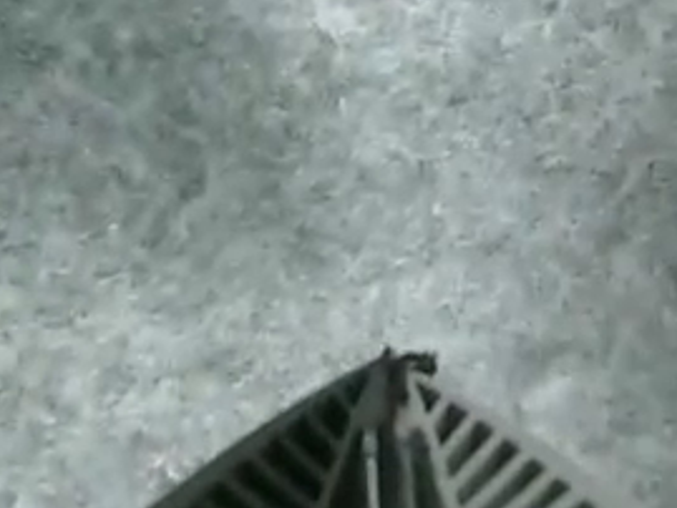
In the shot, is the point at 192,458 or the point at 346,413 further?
the point at 192,458

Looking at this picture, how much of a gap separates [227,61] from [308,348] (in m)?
0.048

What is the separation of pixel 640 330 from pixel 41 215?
96mm

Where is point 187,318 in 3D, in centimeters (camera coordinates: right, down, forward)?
(-2.3, 1.0, 18.0)

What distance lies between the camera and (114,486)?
7.01 inches

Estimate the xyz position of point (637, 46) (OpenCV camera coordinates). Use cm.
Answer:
(4.8, -3.4, 17.9)

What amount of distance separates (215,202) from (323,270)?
0.020 meters

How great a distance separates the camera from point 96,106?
0.184 metres

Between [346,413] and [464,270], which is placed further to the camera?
[464,270]

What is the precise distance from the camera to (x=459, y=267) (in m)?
0.178

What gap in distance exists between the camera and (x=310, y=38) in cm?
18.2

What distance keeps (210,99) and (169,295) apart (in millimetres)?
32

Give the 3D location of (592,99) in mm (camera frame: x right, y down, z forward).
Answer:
(41, -25, 179)

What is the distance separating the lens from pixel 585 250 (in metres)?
0.177

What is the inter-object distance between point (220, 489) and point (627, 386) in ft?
0.284

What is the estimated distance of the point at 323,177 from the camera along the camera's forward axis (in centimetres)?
18.0

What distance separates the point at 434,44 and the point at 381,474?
0.084 metres

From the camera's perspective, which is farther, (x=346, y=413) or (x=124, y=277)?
(x=124, y=277)

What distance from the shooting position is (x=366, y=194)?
180mm

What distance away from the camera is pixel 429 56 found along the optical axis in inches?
7.13

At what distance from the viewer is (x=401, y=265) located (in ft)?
0.586
